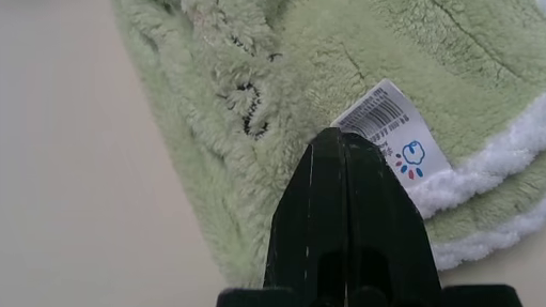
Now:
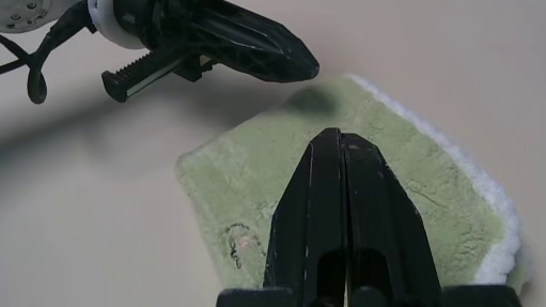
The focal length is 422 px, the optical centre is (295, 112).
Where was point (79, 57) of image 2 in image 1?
out of view
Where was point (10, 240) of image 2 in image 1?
out of view
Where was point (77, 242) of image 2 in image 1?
out of view
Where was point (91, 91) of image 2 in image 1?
out of view
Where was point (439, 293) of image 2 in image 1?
on the gripper
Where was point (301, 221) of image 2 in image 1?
on the gripper
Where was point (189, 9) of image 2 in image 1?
out of view
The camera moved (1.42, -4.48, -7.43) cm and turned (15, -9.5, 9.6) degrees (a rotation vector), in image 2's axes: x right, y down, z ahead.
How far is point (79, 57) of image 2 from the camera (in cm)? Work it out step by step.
Same point in image 1: out of view, so can't triangulate
Estimated depth: about 39.2 cm
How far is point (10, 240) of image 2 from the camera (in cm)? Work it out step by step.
Same point in image 1: out of view, so can't triangulate
Estimated depth: about 25.8 cm
